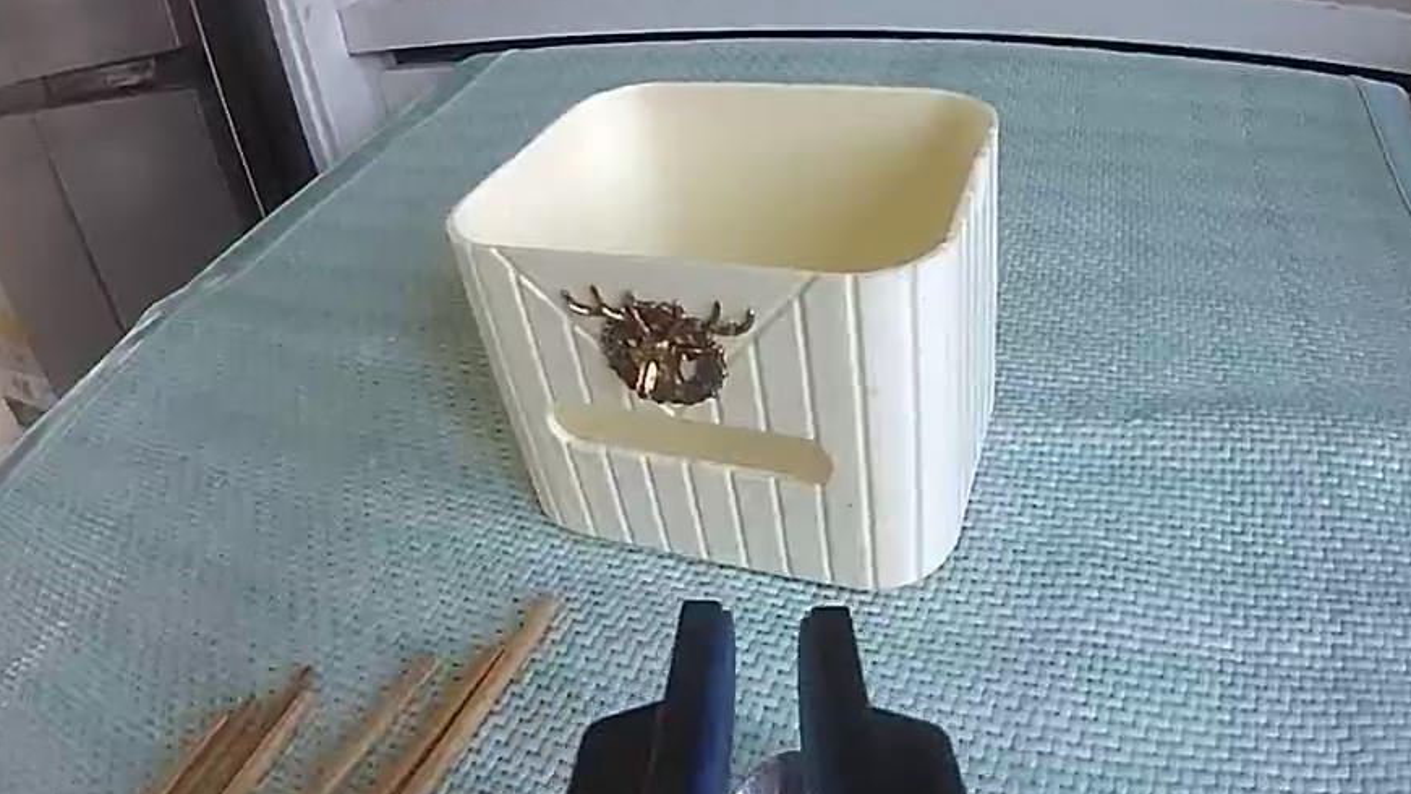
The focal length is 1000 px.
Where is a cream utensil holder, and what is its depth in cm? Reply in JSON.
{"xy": [734, 302], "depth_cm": 26.7}
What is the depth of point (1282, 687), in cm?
27.0
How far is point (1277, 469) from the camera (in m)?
0.338
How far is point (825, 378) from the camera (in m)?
0.273
